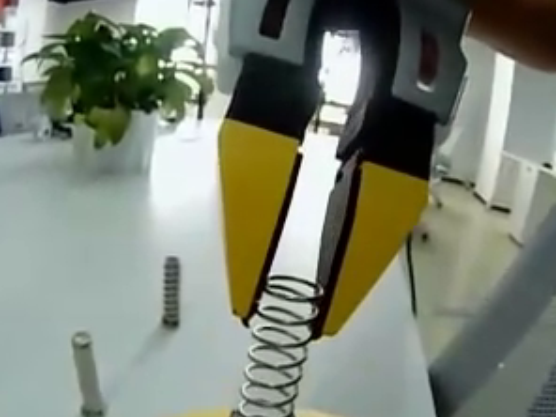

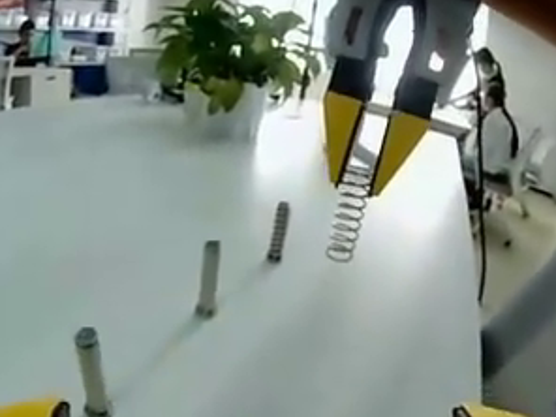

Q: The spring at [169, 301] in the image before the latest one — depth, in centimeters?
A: 29.4
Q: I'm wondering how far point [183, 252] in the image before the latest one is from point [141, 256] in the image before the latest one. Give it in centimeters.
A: 4.8
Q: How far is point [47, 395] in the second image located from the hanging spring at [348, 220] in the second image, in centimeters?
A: 19.8
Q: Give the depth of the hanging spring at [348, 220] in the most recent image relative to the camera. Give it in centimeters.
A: 20.9
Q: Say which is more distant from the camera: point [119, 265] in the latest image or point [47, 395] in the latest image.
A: point [119, 265] in the latest image
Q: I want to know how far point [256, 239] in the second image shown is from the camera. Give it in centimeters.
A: 41.8
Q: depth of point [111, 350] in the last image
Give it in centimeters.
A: 23.0
